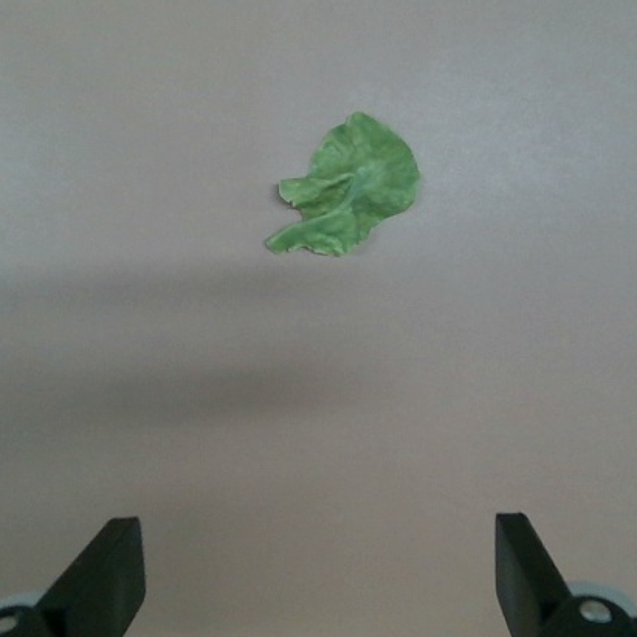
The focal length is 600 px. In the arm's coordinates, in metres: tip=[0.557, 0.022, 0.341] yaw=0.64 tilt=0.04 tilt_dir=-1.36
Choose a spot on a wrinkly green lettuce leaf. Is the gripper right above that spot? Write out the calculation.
Wrinkly green lettuce leaf: at (361, 179)
Where the gripper would land: (350, 312)
Offset right in the picture ≈ 0.011 m
Offset up in the picture ≈ 0.109 m
Picture right, in the arm's axes = (cos(yaw), sin(yaw)) = (cos(0.64), sin(0.64)) = (0.802, 0.597)
Picture up, in the arm's axes = (-sin(yaw), cos(yaw)) = (-0.597, 0.802)
Move = offset right × picture right + offset up × picture up = 0.011 × (0.802, 0.597) + 0.109 × (-0.597, 0.802) = (-0.056, 0.094) m
Goal = tip + move = (0.557, 0.022) + (-0.056, 0.094) = (0.501, 0.116) m
Distance to move = √((-0.056)² + 0.094²) = 0.109 m
Lined up (within 0.02 m)? 0.109 ≥ 0.02, so no
